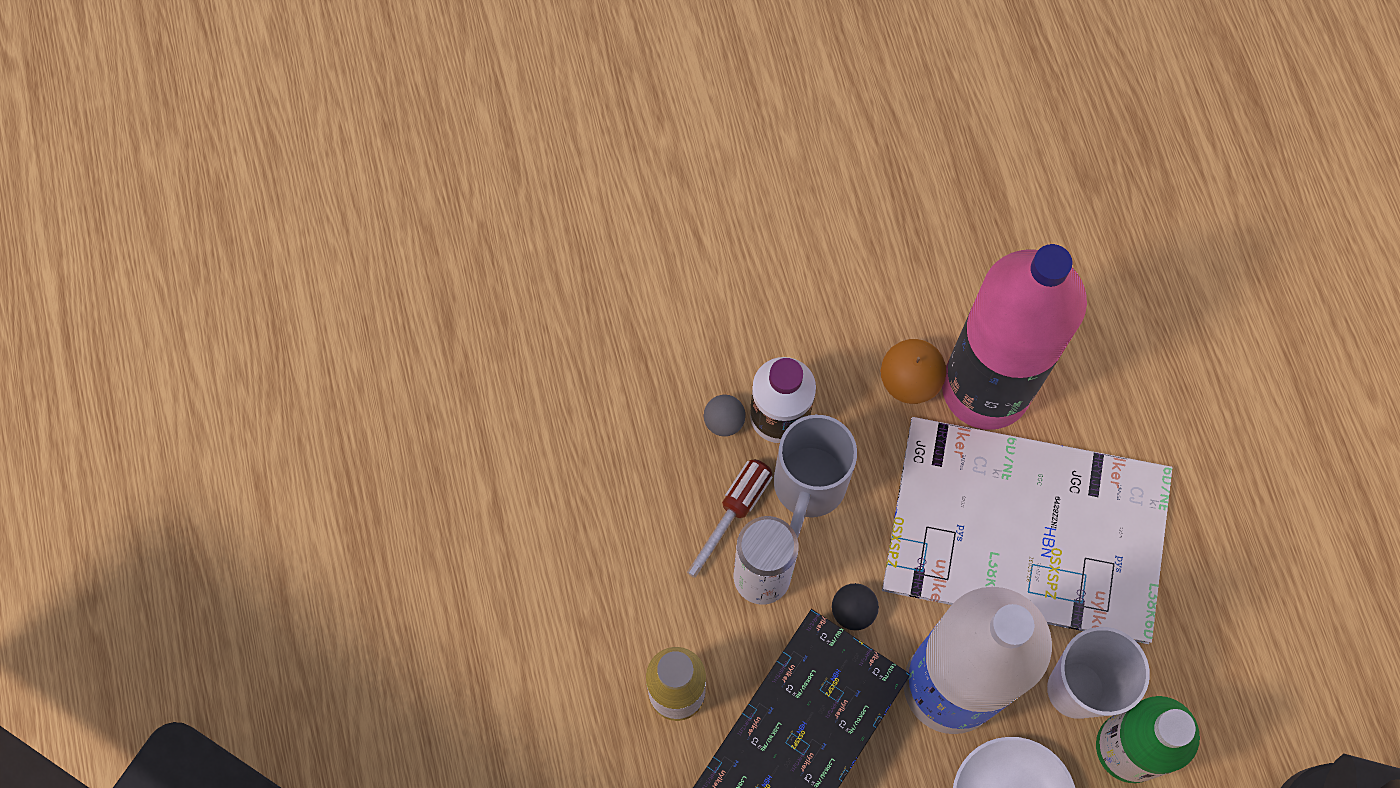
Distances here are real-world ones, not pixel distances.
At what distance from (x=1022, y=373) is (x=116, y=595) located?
851 millimetres

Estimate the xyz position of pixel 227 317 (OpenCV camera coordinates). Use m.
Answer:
(-0.463, -0.075, 1.618)

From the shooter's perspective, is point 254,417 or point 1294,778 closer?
point 1294,778

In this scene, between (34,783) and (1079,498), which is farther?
(1079,498)

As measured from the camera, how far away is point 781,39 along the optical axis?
1715mm

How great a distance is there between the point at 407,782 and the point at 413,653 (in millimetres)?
116

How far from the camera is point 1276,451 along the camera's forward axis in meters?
1.58

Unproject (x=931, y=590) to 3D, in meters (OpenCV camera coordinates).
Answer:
(0.214, 0.181, 1.524)

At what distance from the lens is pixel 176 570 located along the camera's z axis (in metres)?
1.54

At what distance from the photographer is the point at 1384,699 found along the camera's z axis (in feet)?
4.94

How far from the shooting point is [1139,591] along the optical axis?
1525 millimetres

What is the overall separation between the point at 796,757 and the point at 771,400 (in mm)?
315

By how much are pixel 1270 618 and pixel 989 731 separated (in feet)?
0.94

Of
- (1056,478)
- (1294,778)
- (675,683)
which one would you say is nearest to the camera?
(675,683)

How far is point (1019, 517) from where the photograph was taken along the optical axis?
5.073ft

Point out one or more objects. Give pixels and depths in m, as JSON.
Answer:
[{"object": "bottle", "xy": [977, 660], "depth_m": 1.252}]

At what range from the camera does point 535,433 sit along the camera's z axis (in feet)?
5.19

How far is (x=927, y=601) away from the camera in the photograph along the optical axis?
153.2 centimetres
